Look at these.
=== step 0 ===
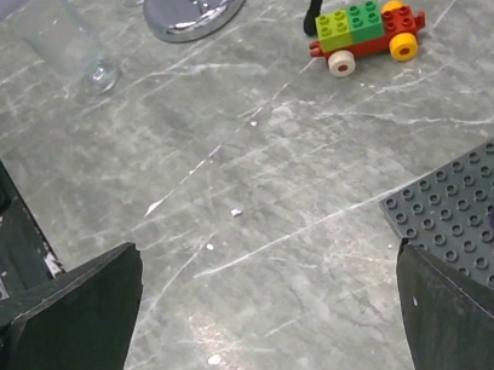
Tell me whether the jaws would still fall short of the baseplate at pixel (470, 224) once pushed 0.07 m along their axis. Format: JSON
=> {"result": true}
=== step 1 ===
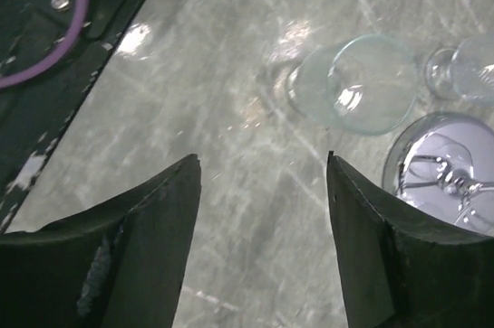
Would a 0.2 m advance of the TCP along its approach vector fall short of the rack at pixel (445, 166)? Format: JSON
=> {"result": false}
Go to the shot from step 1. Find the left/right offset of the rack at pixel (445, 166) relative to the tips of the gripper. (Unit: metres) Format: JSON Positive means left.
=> {"left_m": -0.178}
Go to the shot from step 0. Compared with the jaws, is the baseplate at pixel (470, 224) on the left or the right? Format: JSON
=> {"result": "right"}
